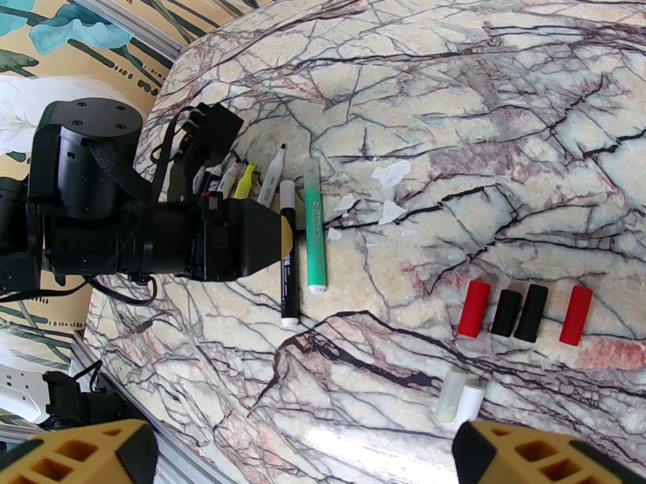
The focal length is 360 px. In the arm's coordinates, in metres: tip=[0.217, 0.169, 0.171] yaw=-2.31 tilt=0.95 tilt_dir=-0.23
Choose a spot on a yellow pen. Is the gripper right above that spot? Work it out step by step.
Yellow pen: pixel (246, 179)
Where the gripper would land: (449, 377)
Offset right in the image: about -0.205 m
Offset up in the image: about 0.214 m
Image right, in the arm's axes = (cos(yaw), sin(yaw)) = (cos(-2.31), sin(-2.31)) = (-0.674, -0.739)
Image up, in the arm's axes = (-sin(yaw), cos(yaw)) = (0.739, -0.674)
Move = offset right * image right + offset up * image up = -0.205 * (-0.674, -0.739) + 0.214 * (0.739, -0.674) = (0.296, 0.007) m
Goal = tip + move = (0.217, 0.169) + (0.296, 0.007) = (0.513, 0.176) m
Length of the move = sqrt(0.296^2 + 0.007^2) = 0.296 m
Lined up (within 0.02 m)? 0.296 >= 0.02, so no
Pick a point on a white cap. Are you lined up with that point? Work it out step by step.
White cap: pixel (288, 321)
Where the gripper would land: (449, 377)
Offset right in the image: about -0.138 m
Offset up in the image: about 0.052 m
Image right, in the arm's axes = (cos(yaw), sin(yaw)) = (cos(-2.31), sin(-2.31)) = (-0.674, -0.739)
Image up, in the arm's axes = (-sin(yaw), cos(yaw)) = (0.739, -0.674)
Move = offset right * image right + offset up * image up = -0.138 * (-0.674, -0.739) + 0.052 * (0.739, -0.674) = (0.131, 0.067) m
Goal = tip + move = (0.217, 0.169) + (0.131, 0.067) = (0.348, 0.236) m
Length of the move = sqrt(0.131^2 + 0.067^2) = 0.147 m
Lined up (within 0.02 m)? 0.147 >= 0.02, so no
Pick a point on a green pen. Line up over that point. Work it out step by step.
Green pen: pixel (312, 171)
Where the gripper would land: (449, 377)
Offset right in the image: about -0.114 m
Offset up in the image: about 0.194 m
Image right, in the arm's axes = (cos(yaw), sin(yaw)) = (cos(-2.31), sin(-2.31)) = (-0.674, -0.739)
Image up, in the arm's axes = (-sin(yaw), cos(yaw)) = (0.739, -0.674)
Move = offset right * image right + offset up * image up = -0.114 * (-0.674, -0.739) + 0.194 * (0.739, -0.674) = (0.220, -0.047) m
Goal = tip + move = (0.217, 0.169) + (0.220, -0.047) = (0.437, 0.122) m
Length of the move = sqrt(0.220^2 + (-0.047)^2) = 0.225 m
Lined up already (within 0.02 m)? 0.225 >= 0.02, so no
